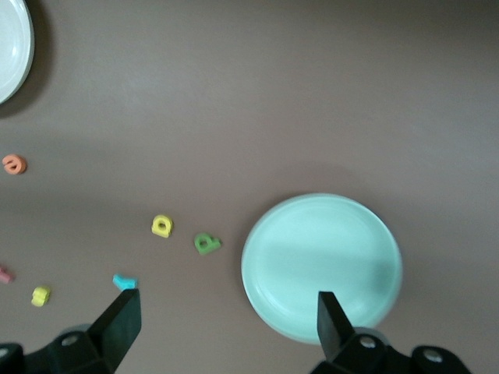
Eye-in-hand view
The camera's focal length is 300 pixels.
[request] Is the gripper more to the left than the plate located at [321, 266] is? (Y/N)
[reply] Y
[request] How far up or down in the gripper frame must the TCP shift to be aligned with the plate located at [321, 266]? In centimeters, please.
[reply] down 7.3 centimeters
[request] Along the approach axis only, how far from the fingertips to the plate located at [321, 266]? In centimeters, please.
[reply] 23.3 centimeters
